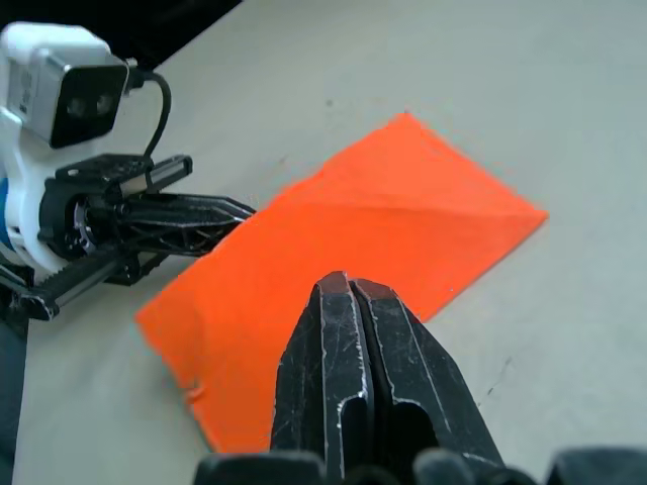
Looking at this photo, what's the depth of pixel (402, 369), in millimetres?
63 mm
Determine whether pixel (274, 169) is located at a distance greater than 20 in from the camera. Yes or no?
no
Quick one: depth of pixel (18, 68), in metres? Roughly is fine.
0.16 m
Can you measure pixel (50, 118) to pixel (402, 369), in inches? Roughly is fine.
7 in
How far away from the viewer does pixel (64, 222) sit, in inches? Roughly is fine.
7 in
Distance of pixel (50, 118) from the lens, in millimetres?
164 mm
